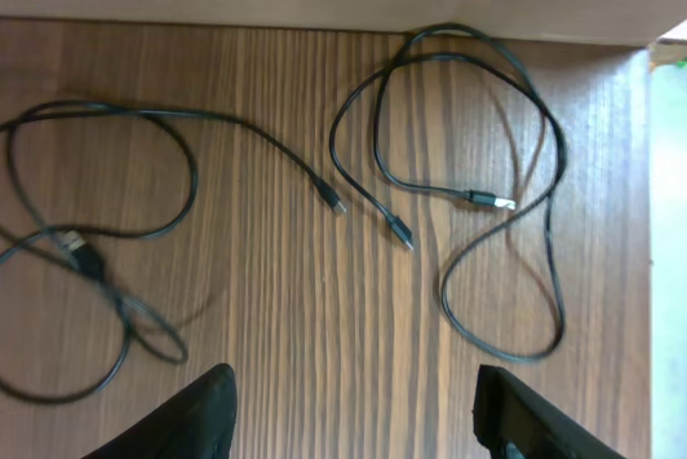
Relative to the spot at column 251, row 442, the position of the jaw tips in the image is higher.
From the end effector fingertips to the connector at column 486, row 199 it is 21 centimeters.
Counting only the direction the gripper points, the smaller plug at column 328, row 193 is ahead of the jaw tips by 19 centimeters.
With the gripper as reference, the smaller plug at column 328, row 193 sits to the left.
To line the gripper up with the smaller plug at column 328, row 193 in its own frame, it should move 2 centimeters left and 2 centimeters down.
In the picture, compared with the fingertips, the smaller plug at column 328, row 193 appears higher.
